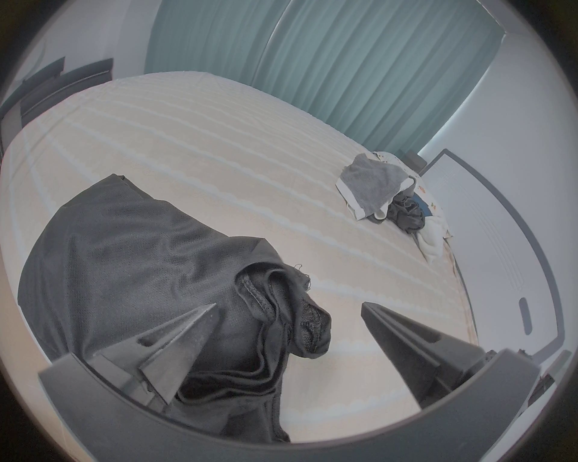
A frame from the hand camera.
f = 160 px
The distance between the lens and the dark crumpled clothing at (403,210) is 381 mm.
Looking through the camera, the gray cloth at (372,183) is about 338 mm away.
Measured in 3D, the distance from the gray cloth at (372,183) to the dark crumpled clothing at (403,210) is 145 mm.
